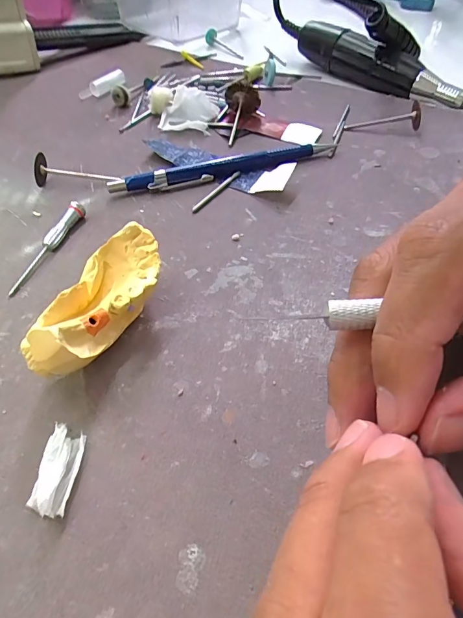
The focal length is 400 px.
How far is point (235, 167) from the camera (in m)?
0.23
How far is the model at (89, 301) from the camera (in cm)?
15.6
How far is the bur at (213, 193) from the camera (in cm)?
22.3
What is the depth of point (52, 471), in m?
0.12
